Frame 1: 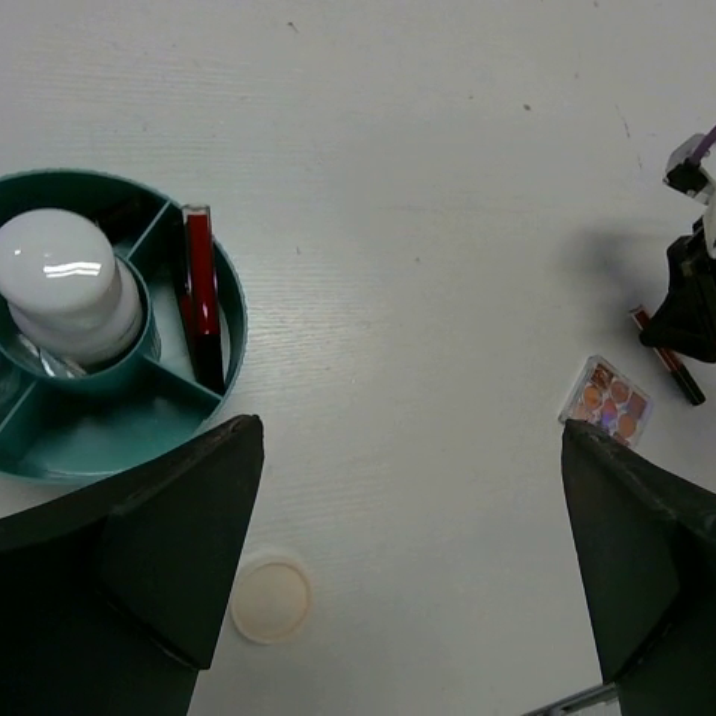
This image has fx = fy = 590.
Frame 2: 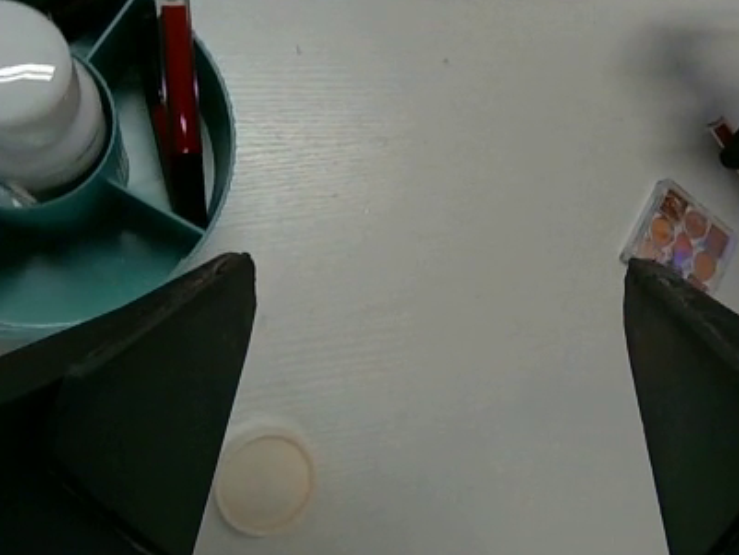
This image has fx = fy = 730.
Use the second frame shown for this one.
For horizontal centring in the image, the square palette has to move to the left.
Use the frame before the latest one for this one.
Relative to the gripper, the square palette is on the right.
